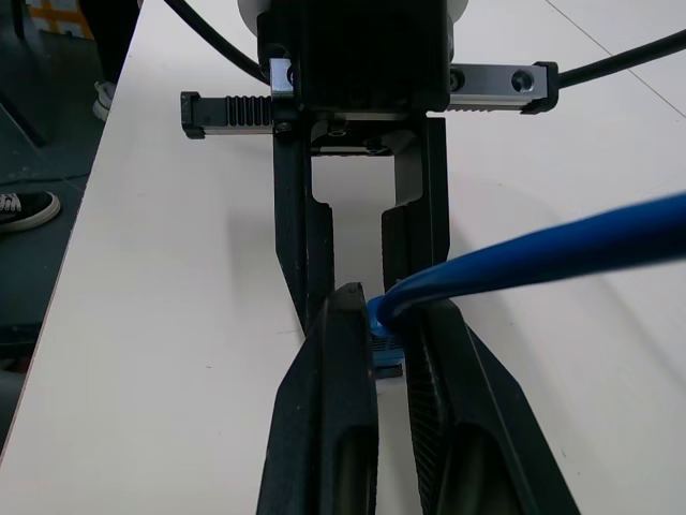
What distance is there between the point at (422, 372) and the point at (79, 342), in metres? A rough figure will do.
0.13 metres.
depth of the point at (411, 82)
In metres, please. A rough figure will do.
0.10 metres.
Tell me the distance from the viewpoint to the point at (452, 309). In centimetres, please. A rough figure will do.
8 centimetres.
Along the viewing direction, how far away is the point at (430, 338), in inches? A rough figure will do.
3 inches.
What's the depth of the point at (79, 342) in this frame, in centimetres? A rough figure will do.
15 centimetres.
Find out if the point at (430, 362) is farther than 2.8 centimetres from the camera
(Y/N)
Y.
